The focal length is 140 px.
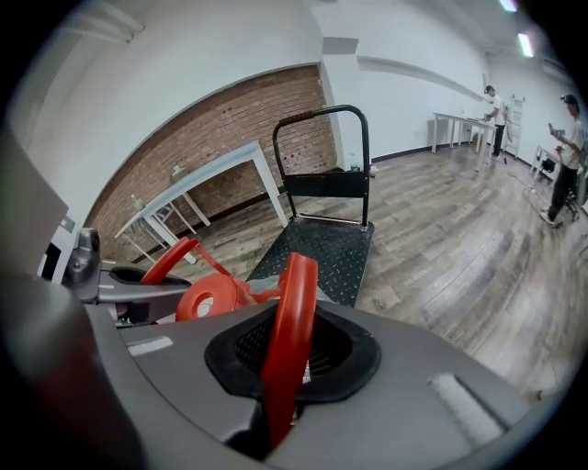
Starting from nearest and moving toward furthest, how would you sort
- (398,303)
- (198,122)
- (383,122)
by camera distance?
1. (398,303)
2. (198,122)
3. (383,122)

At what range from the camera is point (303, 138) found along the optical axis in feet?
4.754

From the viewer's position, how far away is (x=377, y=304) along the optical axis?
60.8cm

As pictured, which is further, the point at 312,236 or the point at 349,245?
the point at 312,236

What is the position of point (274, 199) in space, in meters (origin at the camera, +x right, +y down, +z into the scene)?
(-0.175, -0.255, 1.070)

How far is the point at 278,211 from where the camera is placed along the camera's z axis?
1.149m

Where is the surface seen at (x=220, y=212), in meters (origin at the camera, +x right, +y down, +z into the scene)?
(-1.054, -0.265, 1.752)

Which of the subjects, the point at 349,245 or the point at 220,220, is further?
the point at 220,220

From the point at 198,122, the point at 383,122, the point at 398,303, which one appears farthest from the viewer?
the point at 383,122

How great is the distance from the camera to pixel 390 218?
0.977 m

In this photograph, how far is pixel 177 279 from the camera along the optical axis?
0.412 feet

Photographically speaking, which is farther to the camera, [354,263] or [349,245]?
[349,245]

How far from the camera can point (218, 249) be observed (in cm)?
132.8

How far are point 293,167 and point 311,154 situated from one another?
284mm

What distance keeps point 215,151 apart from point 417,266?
2096 mm

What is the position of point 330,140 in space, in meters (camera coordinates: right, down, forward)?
(0.429, -1.145, 1.524)

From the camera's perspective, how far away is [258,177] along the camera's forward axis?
63.90 inches

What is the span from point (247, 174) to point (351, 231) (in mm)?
1397

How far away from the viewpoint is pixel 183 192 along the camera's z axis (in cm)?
82.2

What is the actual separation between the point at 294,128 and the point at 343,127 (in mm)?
551

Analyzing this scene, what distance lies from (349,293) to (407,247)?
0.576 meters

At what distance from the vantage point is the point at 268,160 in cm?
152.2

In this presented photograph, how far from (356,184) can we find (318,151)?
1.253m
